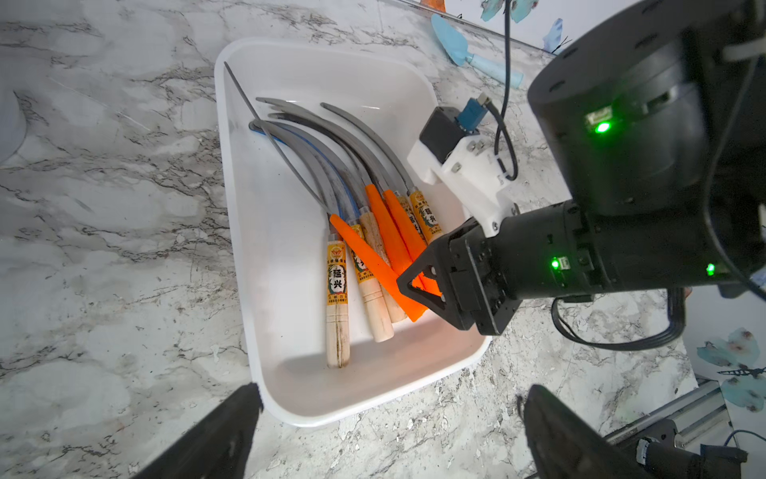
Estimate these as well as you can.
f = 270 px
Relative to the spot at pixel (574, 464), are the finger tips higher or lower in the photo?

Higher.

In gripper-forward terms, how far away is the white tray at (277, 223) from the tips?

Roughly 0.22 metres.

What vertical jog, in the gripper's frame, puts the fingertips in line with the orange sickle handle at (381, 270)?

0.07 metres down.

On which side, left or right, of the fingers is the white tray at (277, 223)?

Left.

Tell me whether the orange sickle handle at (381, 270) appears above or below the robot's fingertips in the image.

Above.

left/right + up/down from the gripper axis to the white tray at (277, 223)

0.12 metres left and 0.03 metres down.

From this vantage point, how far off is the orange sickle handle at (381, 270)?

Roughly 0.30 metres.

